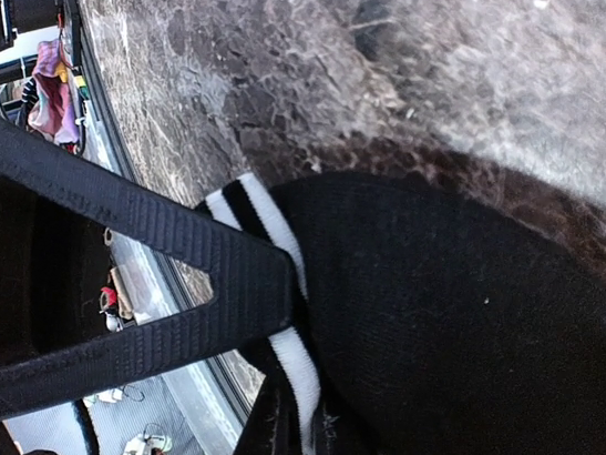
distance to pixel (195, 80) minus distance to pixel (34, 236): 4 centimetres
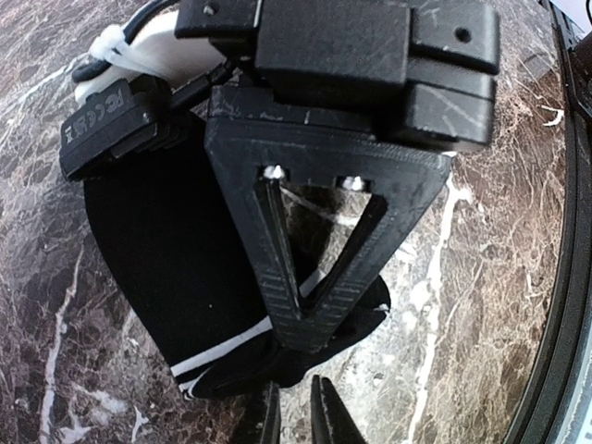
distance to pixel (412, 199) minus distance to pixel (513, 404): -5 centimetres
